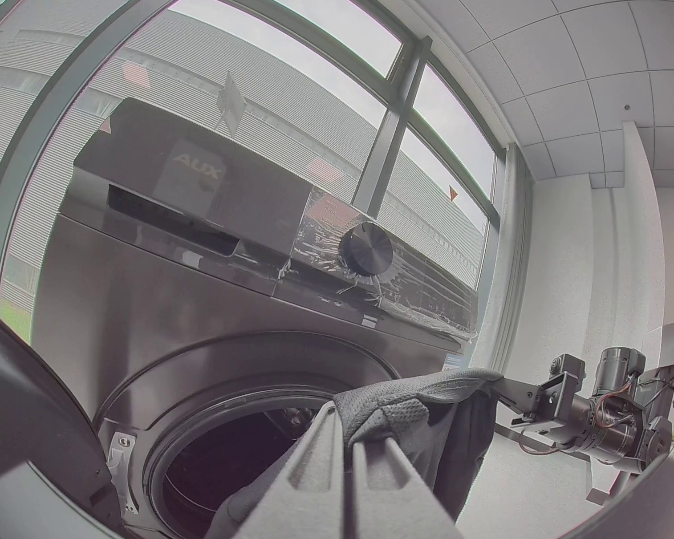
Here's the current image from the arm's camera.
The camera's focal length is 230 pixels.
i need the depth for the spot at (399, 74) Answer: about 1229 mm
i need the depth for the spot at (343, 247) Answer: about 235 mm
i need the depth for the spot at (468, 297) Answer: about 370 mm
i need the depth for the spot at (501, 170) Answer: about 1935 mm
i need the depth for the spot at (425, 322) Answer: about 302 mm
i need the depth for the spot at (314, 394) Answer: about 233 mm
